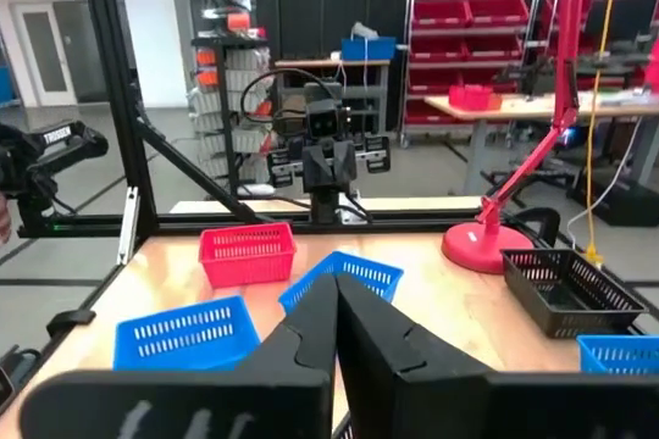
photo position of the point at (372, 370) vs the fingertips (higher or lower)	lower
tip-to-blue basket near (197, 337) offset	0.135 m left; 0.254 m down; 0.320 m forward
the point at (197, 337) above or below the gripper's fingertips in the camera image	below
